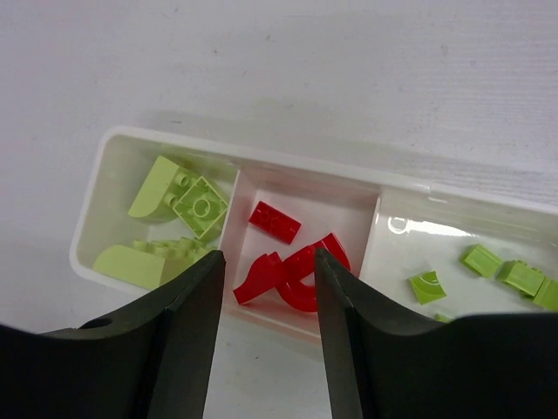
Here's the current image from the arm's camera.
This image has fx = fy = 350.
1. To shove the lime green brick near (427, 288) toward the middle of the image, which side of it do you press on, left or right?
right
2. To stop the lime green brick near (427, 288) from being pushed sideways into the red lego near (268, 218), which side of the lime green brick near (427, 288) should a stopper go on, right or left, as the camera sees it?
left
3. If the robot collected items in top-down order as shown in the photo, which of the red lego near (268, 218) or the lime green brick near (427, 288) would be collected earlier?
the red lego
